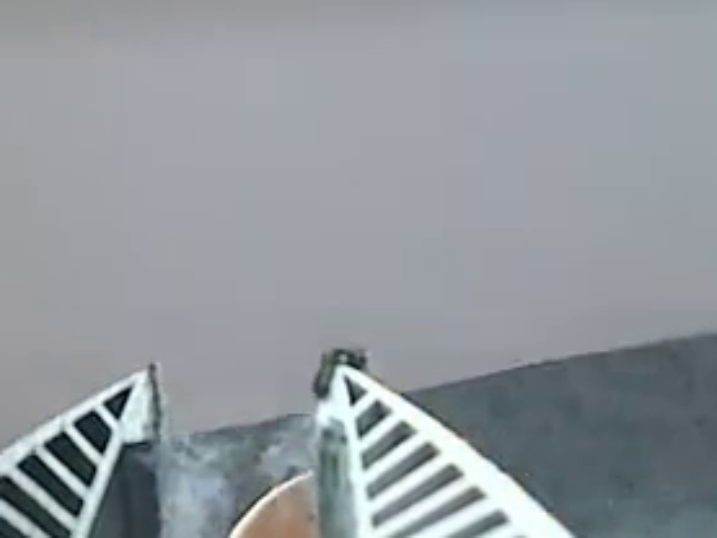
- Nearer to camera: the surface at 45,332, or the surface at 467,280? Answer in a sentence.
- For the surface at 45,332 versus the surface at 467,280, closer to the camera is the surface at 45,332.
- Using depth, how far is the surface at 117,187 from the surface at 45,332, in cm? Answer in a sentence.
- A straight line from the surface at 117,187 to the surface at 45,332 would be 7 centimetres long.
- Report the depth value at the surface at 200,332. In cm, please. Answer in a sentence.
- As far as I can tell, the surface at 200,332 is 50 centimetres from the camera.
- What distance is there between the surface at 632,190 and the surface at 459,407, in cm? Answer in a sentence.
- The surface at 632,190 and the surface at 459,407 are 13 centimetres apart.
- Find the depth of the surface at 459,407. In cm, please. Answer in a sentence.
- The camera sees the surface at 459,407 at a depth of 58 centimetres.
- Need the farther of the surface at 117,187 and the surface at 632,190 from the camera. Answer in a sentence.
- For the surface at 117,187 versus the surface at 632,190, the deeper object is the surface at 632,190.
